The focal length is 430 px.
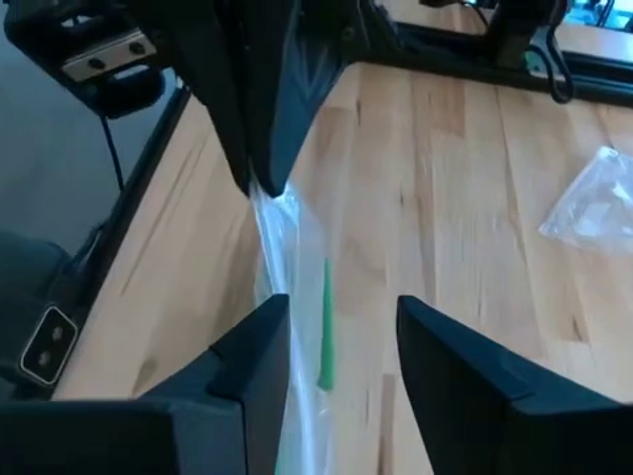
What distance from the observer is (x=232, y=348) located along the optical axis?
7.5cm

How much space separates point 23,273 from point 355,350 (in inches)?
15.51

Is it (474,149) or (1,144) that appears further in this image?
(1,144)

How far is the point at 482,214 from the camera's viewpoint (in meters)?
0.425

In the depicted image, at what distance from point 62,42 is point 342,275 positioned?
263 millimetres

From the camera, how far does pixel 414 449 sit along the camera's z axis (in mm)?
296

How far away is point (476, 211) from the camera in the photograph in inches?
16.76

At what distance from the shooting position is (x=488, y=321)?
0.359 m

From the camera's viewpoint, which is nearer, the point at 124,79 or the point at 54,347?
the point at 124,79

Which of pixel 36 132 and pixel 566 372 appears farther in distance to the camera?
pixel 36 132

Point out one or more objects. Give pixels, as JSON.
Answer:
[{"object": "clear zipper bag", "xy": [288, 285]}]

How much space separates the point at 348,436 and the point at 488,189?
286 millimetres

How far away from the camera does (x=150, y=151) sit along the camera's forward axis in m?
0.421

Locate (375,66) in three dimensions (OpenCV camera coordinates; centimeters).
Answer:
(7.4, -21.7, 54.4)

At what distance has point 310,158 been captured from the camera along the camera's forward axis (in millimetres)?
443

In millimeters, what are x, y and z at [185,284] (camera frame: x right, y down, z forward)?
(-108, 38, 347)

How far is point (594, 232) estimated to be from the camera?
427 mm

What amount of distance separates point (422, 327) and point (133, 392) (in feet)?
0.897
